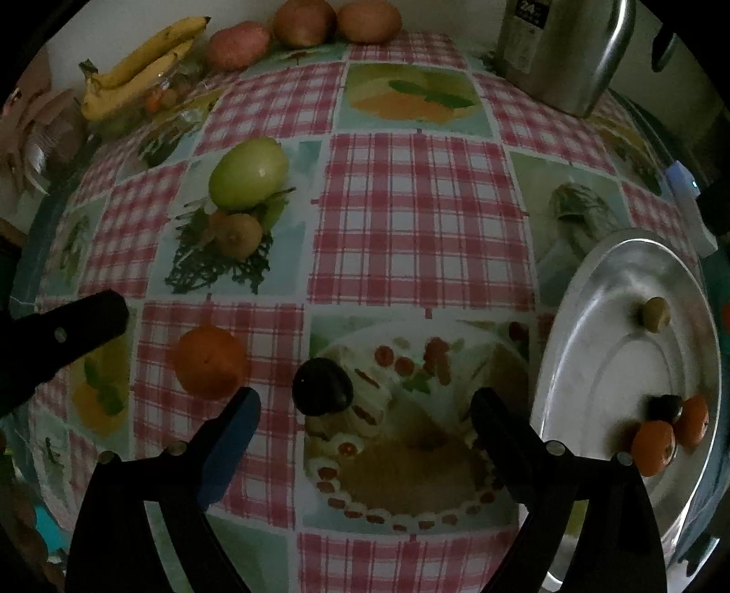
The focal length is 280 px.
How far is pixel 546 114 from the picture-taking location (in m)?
0.165

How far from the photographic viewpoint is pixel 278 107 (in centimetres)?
17.9

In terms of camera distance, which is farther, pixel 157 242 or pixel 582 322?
pixel 157 242

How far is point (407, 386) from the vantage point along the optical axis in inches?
5.05

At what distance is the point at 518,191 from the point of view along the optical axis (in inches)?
5.81

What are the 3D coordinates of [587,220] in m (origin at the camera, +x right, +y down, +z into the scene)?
(0.155, -0.064, 0.140)

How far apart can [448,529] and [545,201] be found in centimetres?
20.3

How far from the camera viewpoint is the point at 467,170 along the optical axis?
153 mm

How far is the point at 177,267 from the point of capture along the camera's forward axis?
15.4cm

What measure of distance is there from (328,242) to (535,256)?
4.68 inches

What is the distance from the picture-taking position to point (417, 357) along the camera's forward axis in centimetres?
13.1

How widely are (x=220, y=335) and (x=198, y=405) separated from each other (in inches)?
2.01

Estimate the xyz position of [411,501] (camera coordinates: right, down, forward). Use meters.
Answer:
(0.023, 0.093, 0.114)

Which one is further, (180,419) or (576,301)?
(180,419)

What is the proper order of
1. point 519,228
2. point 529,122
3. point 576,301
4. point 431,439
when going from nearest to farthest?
point 576,301 < point 431,439 < point 519,228 < point 529,122

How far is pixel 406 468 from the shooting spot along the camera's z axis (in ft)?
0.391

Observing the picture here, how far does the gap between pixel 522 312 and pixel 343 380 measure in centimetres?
9.8
